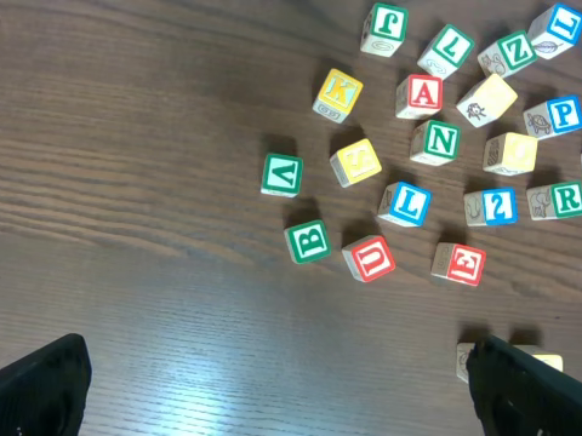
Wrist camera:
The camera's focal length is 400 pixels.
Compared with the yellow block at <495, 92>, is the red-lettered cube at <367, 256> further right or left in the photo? Left
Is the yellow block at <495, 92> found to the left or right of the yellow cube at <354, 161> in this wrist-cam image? Right
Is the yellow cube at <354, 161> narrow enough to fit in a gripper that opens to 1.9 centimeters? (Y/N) N
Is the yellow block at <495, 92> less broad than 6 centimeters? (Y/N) Y
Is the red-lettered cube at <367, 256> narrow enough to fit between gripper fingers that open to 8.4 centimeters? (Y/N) Y
